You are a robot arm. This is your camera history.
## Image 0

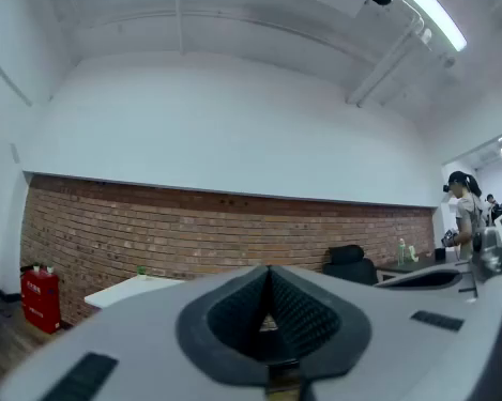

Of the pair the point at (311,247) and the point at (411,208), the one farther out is the point at (411,208).
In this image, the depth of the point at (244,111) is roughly 1.30 m.
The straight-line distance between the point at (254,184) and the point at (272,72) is 1.38 m.
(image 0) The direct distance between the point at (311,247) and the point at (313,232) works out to 0.13 m.
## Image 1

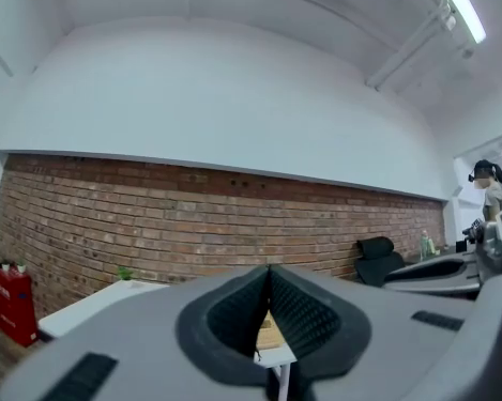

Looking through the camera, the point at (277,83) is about 1.01 m away.
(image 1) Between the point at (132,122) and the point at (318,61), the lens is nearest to the point at (132,122).
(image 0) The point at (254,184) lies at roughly 1.19 m from the camera.
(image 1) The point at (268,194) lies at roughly 1.01 m from the camera.
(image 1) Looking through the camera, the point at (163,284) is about 0.79 m away.
